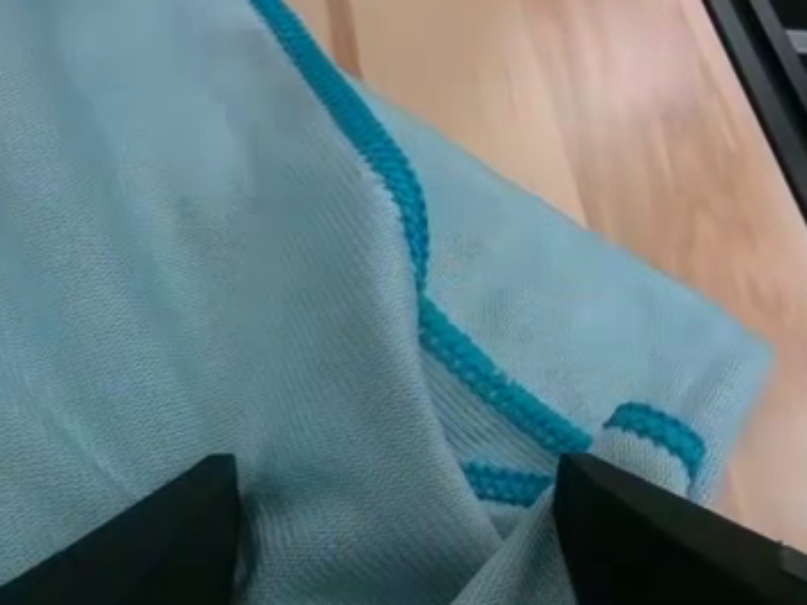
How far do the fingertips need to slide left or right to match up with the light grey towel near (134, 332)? 4.0 cm left
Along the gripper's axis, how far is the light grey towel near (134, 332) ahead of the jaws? Roughly 1.7 cm
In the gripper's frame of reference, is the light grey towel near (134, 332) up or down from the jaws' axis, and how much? 1.9 cm up
